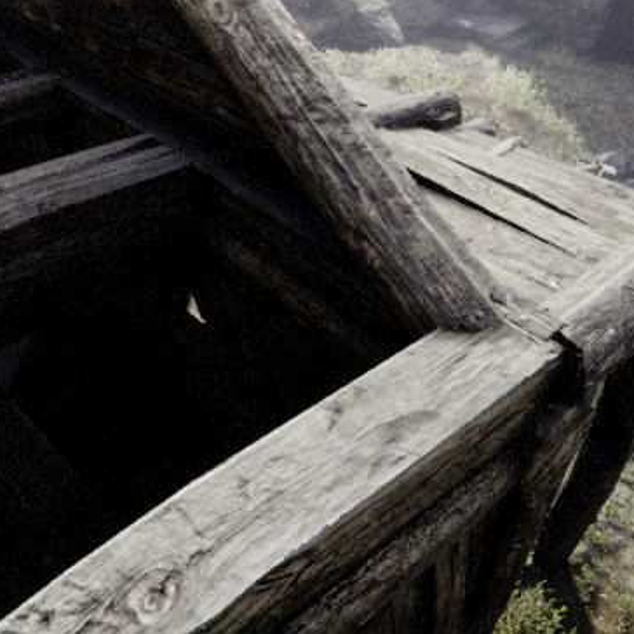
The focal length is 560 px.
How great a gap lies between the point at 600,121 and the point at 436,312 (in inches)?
636

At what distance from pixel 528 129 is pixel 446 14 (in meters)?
8.71

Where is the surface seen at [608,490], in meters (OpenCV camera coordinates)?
(2.93, 1.75, 6.00)

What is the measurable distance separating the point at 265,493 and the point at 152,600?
1.44ft

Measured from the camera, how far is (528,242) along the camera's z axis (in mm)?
3304

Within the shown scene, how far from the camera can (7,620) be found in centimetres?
146

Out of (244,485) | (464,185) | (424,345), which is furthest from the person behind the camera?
(464,185)

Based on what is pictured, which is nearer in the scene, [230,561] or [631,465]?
[230,561]

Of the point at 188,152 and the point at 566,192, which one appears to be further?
the point at 566,192

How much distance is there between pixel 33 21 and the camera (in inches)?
186

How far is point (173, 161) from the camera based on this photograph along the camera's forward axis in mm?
3332

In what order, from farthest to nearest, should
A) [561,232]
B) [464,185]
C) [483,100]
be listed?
[483,100] → [464,185] → [561,232]

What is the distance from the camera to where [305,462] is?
6.10ft

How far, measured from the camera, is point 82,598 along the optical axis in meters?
1.50

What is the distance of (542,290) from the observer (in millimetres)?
2899

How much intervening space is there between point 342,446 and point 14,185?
98.4 inches

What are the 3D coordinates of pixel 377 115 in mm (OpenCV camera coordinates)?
(442, -1535, 4255)

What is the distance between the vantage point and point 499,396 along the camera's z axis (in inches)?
82.8

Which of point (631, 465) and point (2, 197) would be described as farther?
point (631, 465)

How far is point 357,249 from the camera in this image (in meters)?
2.49

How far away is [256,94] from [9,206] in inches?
59.4

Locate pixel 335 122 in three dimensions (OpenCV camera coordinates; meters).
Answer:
(0.07, -0.88, 2.52)

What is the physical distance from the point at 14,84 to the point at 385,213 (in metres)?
3.71
